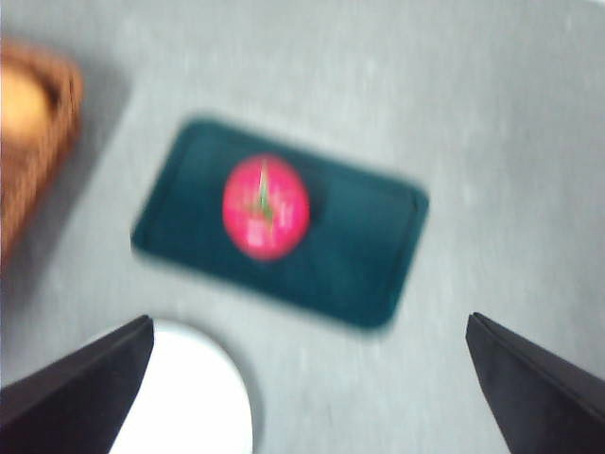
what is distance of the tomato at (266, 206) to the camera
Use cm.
The tomato at (266, 206) sits about 35.3 cm away.
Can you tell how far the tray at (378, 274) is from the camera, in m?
Estimated at 0.412 m.
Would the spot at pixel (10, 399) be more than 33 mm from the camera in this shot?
Yes.
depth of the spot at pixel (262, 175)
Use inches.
Looks like 14.2 in.
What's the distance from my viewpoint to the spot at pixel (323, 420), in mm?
Estimated at 389 mm.
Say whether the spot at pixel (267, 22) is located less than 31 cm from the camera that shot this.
No.
